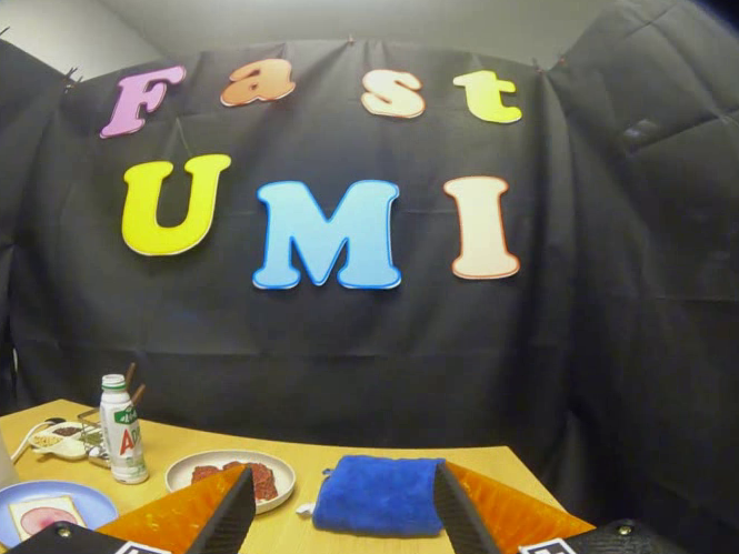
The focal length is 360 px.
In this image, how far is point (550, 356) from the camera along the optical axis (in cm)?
64.0

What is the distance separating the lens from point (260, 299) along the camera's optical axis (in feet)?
2.175

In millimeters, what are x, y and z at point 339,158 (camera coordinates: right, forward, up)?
(-57, 700, 278)

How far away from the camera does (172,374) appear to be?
2.094 feet

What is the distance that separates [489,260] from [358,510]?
0.538m

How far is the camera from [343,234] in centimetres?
67.6

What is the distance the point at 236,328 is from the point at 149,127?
2.075ft

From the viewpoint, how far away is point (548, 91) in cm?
71.1

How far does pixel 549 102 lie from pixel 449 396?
812 mm

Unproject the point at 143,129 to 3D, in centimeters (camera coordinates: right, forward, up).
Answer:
(-54.8, 71.6, 45.5)

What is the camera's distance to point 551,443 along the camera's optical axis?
2.017ft

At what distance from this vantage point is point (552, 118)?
699 mm

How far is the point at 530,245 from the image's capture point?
2.219 feet

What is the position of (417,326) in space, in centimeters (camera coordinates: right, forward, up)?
(8.8, 65.8, -10.4)

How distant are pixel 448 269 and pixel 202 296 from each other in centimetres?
47.6

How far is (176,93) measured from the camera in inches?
28.73

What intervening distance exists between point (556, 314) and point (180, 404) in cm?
78.7

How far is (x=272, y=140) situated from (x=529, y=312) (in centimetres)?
65.9
